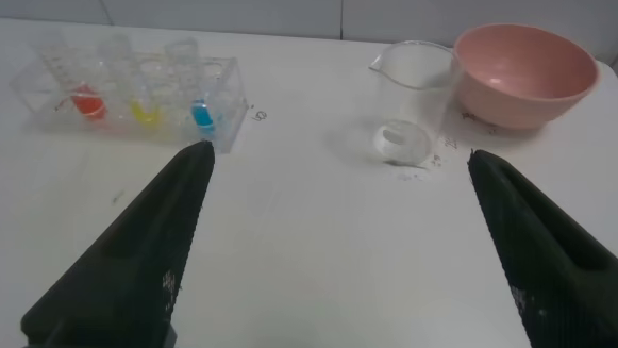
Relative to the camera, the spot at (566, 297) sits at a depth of 0.07m.
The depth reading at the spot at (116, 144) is 0.42m.
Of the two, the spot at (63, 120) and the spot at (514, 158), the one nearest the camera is the spot at (514, 158).
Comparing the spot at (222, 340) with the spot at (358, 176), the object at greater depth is the spot at (358, 176).
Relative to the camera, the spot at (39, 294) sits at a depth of 0.31m.
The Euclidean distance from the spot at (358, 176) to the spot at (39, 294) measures 0.32m.
